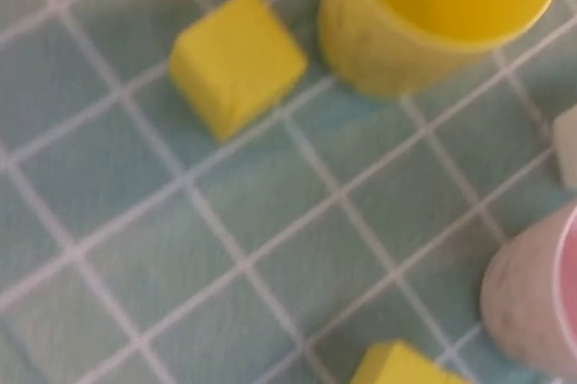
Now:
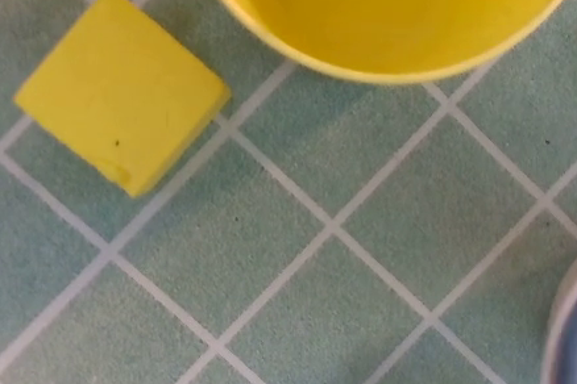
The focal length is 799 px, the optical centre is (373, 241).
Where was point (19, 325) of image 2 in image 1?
[102, 221]
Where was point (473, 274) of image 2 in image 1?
[428, 247]
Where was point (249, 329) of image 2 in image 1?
[270, 256]
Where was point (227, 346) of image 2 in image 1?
[251, 266]
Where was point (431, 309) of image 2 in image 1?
[396, 267]
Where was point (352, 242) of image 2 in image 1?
[350, 209]
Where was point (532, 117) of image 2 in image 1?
[477, 151]
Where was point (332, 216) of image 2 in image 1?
[339, 187]
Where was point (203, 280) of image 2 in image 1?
[243, 215]
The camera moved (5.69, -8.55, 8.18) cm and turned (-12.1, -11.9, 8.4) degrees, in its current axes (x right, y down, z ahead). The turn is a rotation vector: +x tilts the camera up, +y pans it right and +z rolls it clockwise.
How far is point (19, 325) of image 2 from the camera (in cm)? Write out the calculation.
Same point in image 1: (102, 221)
Lens distortion: small
Corrected for the turn = (102, 221) rotated by (12.1, 11.9, -8.4) degrees = (261, 81)
Parallax in y = 81 − 325 = -244 px
Pixels from centre = 81 − 241 = -160 px
Depth = (focal length × move down − pixels from centre × move ahead) ÷ parallax = (799 × (-8.55) − (-160) × 8.18) ÷ (-244) = (-6831.45 − (-1308.8)) ÷ (-244) = -5522.65 ÷ (-244) = 22.6 cm
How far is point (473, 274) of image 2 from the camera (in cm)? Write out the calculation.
Same point in image 1: (428, 247)
Lens distortion: small
Corrected for the turn = (428, 247) rotated by (12.1, 11.9, -8.4) degrees = (590, 52)
Parallax in y = 52 − 274 = -222 px
Pixels from centre = 52 − 241 = -189 px
Depth = (focal length × move down − pixels from centre × move ahead) ÷ parallax = (799 × (-8.55) − (-189) × 8.18) ÷ (-222) = (-6831.45 − (-1546.02)) ÷ (-222) = -5285.43 ÷ (-222) = 23.8 cm
